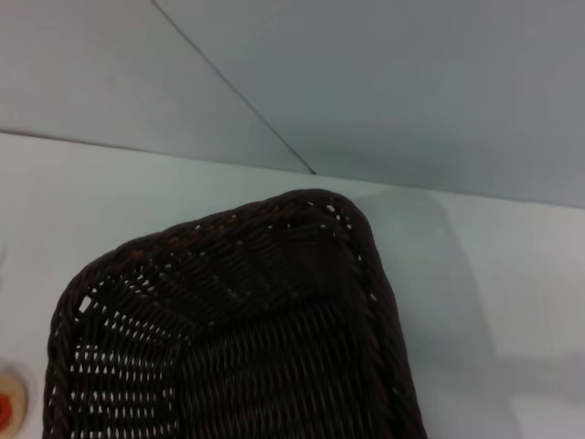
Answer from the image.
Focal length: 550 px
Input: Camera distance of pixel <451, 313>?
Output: about 34.3 centimeters
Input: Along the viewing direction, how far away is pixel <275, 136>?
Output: about 36.6 centimeters
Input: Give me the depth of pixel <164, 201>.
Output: about 47.3 centimeters
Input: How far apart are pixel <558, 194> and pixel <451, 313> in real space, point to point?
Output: about 9.4 centimeters
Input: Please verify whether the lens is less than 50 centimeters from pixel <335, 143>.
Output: yes
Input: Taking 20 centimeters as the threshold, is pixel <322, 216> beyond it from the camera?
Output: yes
